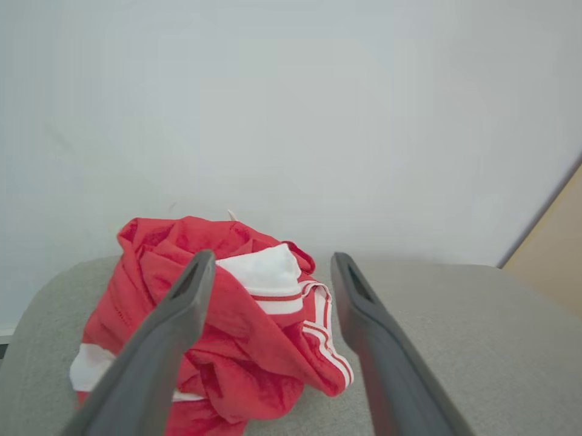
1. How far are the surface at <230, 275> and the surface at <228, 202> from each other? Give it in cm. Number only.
37.1
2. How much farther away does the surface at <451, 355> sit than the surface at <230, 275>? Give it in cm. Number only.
17.3
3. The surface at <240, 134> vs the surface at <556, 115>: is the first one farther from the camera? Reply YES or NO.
NO
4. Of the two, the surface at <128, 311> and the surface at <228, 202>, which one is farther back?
surface at <228, 202>
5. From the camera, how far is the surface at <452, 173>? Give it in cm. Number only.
70.7
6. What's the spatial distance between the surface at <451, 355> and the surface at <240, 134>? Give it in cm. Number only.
41.9
